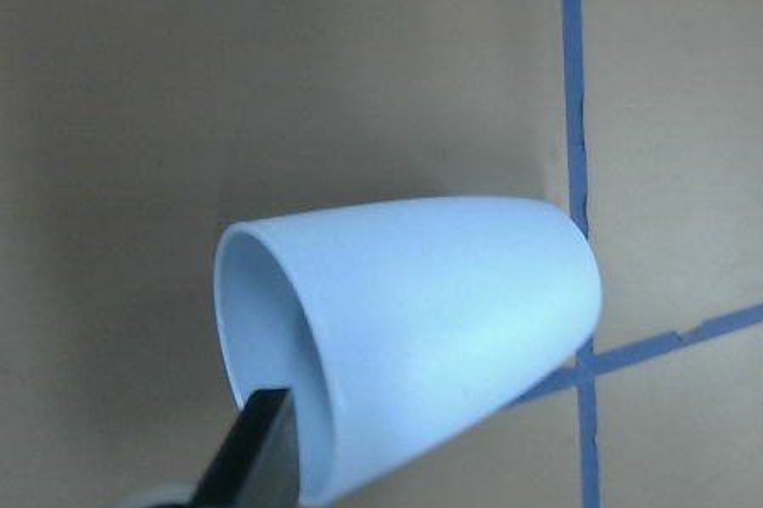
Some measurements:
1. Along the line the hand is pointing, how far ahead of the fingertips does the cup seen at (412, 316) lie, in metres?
0.05 metres.
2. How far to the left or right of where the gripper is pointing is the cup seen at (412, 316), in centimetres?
Left: 3 centimetres.
